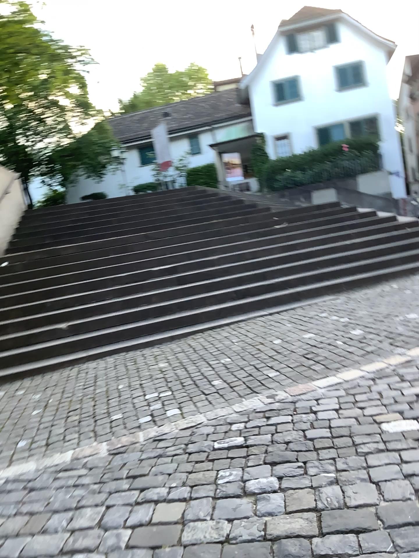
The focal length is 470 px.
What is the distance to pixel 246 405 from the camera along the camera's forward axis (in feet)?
11.0

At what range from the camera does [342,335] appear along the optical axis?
14.9ft

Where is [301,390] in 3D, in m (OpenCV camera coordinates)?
(0.69, 0.87, 3.45)

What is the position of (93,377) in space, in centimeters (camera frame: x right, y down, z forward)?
(-116, 105, 470)

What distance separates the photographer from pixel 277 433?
282 centimetres

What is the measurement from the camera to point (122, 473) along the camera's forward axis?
272 cm

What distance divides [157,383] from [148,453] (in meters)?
1.28

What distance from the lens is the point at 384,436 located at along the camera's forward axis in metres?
2.53

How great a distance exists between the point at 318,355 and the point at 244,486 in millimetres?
2017

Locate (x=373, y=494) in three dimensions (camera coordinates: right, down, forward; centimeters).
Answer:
(72, 98, 205)

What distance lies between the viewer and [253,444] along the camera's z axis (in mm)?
2746

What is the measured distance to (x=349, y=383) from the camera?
3.38m

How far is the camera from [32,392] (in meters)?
4.61

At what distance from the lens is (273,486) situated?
7.45 ft

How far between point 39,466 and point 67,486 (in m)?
0.44

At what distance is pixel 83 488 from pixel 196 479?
69 centimetres
